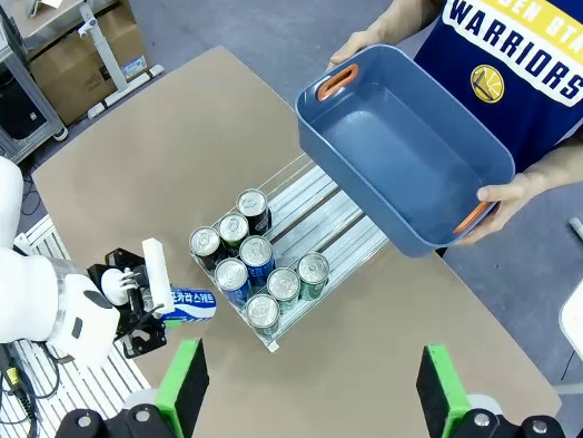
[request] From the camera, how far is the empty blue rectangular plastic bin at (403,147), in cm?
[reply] 62.6cm
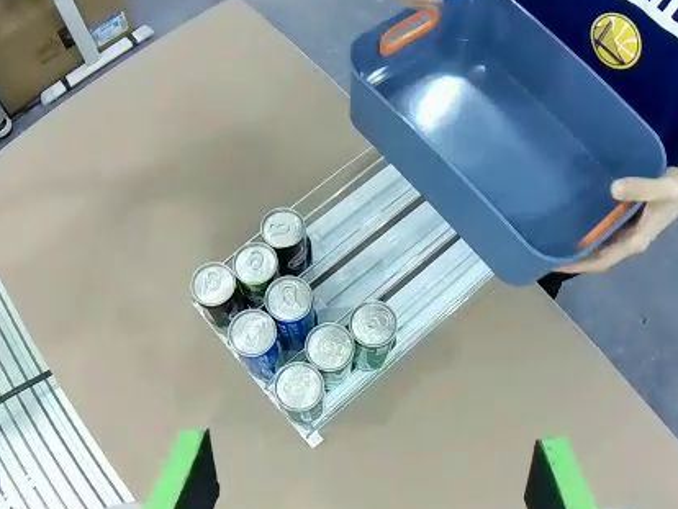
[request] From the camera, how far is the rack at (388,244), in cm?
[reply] 79.7cm
